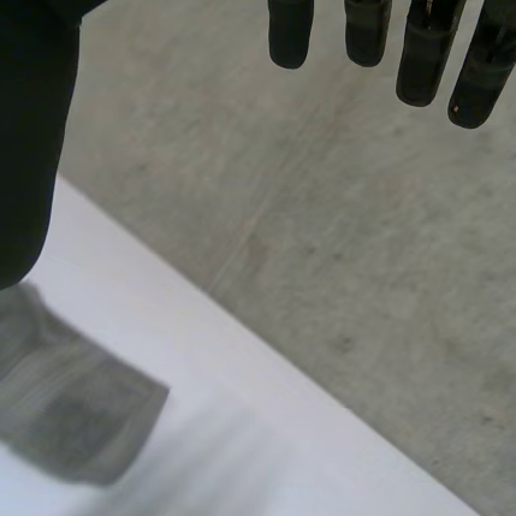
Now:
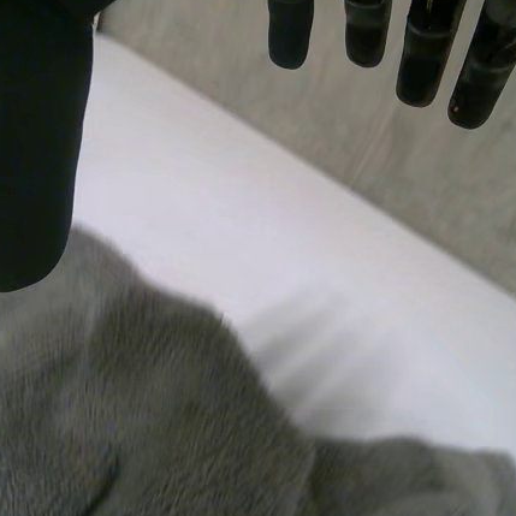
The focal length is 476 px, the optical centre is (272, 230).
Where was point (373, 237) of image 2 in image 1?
[216, 352]
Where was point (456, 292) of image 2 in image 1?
[283, 406]
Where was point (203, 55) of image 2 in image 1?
[82, 162]
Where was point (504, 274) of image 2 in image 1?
[327, 388]
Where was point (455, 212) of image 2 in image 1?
[291, 330]
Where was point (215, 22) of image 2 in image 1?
[97, 135]
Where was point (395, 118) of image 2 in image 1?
[247, 245]
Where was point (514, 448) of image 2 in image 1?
out of view
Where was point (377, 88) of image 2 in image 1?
[233, 217]
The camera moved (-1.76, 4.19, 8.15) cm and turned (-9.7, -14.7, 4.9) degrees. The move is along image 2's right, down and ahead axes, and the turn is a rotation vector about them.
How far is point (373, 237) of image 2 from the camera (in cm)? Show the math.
Match in image 1: (216, 352)
Lens distortion: small
Without the rotation = (216, 352) rotated by (9.7, 14.7, -4.9) degrees = (346, 268)
Disparity in y = 268 - 237 = 31 px
Pixels from centre = 268 - 230 = 38 px
Depth = (focal length · move down - pixels from centre · move ahead) / disparity = (476 · 4.19 - 38 · 8.15) / 31 = (1994.44 - 309.7) / 31 = 1684.74 / 31 = 54.3 cm
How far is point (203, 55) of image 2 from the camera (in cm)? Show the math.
Match in image 1: (82, 162)
Lens distortion: small
Without the rotation = (82, 162) rotated by (9.7, 14.7, -4.9) degrees = (201, 95)
Disparity in y = 95 - 55 = 40 px
Pixels from centre = 95 - 230 = -135 px
Depth = (focal length · move down - pixels from centre · move ahead) / disparity = (476 · 4.19 - (-135) · 8.15) / 40 = (1994.44 - (-1100.25)) / 40 = 3094.69 / 40 = 77.4 cm
